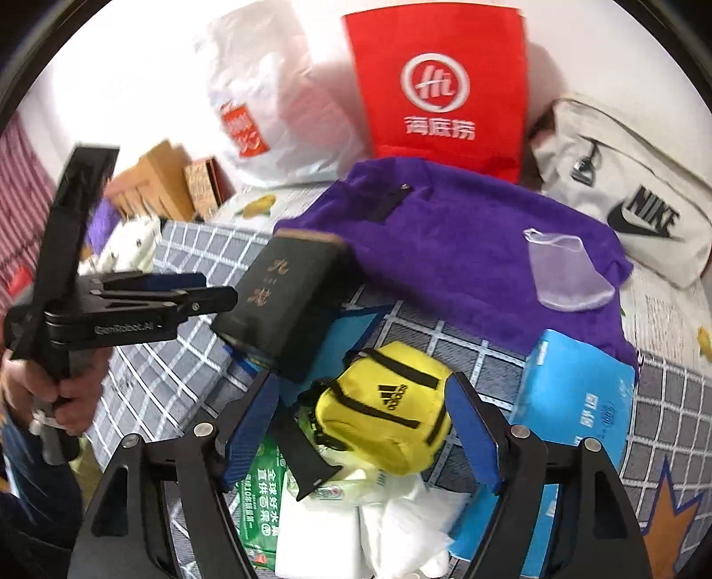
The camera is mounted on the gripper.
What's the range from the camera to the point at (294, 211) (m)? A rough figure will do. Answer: 0.39 meters
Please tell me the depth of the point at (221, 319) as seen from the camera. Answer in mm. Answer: 203 millimeters
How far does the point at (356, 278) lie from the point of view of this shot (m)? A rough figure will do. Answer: 0.26 meters
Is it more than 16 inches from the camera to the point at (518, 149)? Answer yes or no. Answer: No
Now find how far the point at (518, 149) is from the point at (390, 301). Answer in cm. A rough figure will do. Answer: 26 centimeters
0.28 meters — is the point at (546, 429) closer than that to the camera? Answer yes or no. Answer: Yes
